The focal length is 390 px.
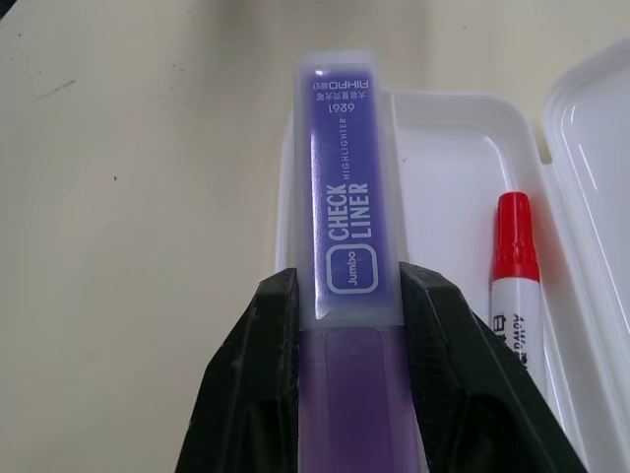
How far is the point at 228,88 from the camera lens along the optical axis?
0.559 feet

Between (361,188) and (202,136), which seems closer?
(361,188)

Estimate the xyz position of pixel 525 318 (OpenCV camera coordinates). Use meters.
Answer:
(0.067, 0.026, 0.120)

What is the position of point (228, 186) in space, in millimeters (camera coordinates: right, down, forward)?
(-31, -19, 150)

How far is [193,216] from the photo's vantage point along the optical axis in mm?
144

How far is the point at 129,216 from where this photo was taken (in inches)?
5.59

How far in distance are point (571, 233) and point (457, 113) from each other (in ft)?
0.221

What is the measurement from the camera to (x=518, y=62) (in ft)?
0.632

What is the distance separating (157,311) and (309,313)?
0.217 ft

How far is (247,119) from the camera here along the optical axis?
6.46 inches

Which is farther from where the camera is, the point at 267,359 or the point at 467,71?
the point at 467,71

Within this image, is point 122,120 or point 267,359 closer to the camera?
point 267,359

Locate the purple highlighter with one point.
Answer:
[345,237]

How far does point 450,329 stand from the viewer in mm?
67

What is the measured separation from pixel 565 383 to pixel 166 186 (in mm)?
152

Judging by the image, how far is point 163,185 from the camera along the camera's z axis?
148 mm

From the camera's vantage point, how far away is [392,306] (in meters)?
0.086

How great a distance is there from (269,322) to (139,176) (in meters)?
0.103
